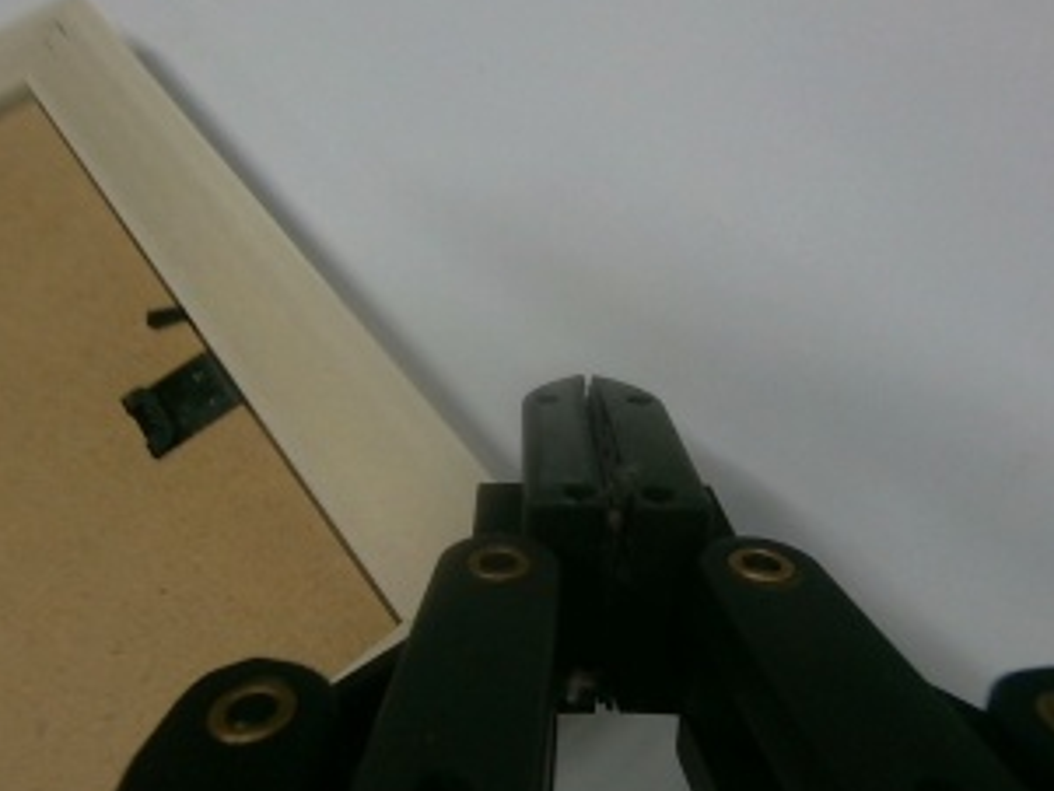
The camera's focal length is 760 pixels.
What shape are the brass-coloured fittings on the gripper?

They are round rings with a hole in the middle.

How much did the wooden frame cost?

Can't tell from the photo.

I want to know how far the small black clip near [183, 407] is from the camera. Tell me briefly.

The small black clip near [183, 407] lies at roughly 14.8 cm from the camera.

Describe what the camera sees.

A black gripper with its jaws together reaches in from the bottom of the view over a plain, pale surface. On the left is part of a light wooden frame with a brown board in it, and two small dark pieces stick out from the frame's inner edge over the board.

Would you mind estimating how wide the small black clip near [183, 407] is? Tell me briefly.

For the small black clip near [183, 407], the width is 1.9 cm.

